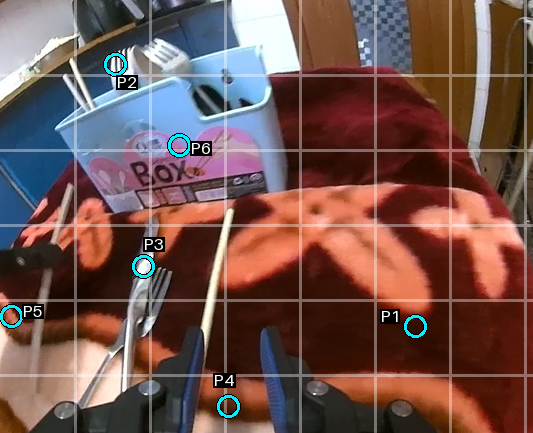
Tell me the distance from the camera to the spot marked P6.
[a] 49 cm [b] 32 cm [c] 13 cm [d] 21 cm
[d]

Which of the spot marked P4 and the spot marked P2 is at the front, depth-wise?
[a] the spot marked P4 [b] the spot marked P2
[a]

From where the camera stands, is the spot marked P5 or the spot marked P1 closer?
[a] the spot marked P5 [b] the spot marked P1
[b]

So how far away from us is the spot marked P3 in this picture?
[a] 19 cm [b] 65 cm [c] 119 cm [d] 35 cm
[a]

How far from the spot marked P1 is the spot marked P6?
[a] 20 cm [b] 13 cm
[a]

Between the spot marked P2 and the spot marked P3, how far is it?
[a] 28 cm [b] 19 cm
[b]

